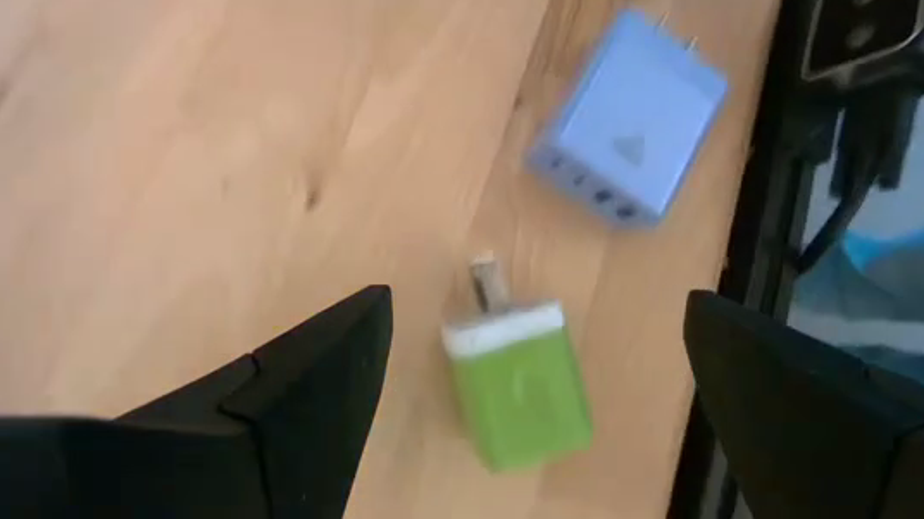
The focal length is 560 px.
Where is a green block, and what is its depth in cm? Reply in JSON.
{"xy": [516, 366], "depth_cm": 14.5}
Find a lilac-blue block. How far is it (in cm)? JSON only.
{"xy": [614, 150], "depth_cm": 17.0}
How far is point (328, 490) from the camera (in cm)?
7.8
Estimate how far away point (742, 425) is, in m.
0.09
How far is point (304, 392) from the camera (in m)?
0.07
